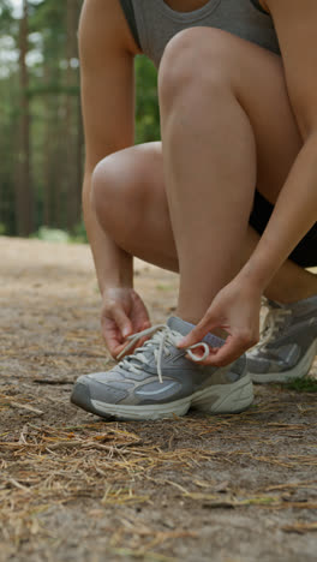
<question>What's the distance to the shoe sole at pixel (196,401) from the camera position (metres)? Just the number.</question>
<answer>1.357</answer>
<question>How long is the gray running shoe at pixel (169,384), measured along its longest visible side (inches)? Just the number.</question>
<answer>10.1</answer>
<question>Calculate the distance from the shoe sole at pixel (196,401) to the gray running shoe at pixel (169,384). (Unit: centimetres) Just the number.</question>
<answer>6.4</answer>
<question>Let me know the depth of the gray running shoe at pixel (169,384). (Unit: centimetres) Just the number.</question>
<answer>131.8</answer>
